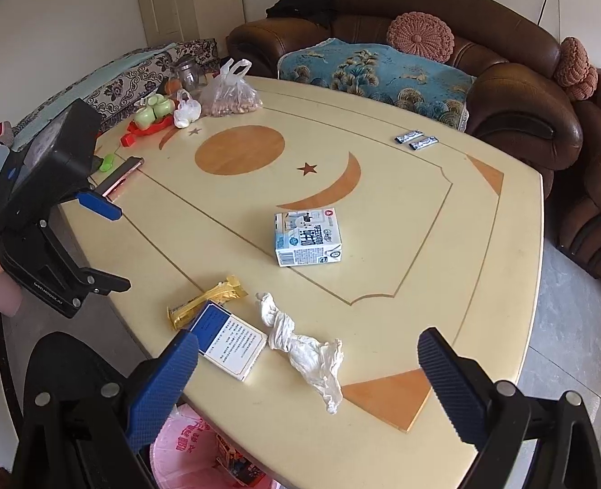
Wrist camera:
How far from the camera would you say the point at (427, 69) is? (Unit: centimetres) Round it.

Somewhere near 98 centimetres.

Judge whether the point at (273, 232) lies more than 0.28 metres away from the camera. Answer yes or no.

yes

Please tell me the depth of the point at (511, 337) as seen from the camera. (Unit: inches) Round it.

I'd estimate 11 inches.

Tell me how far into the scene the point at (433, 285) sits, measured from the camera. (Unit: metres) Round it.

It's roughly 0.34 metres from the lens.

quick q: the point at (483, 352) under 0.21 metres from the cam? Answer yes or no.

no

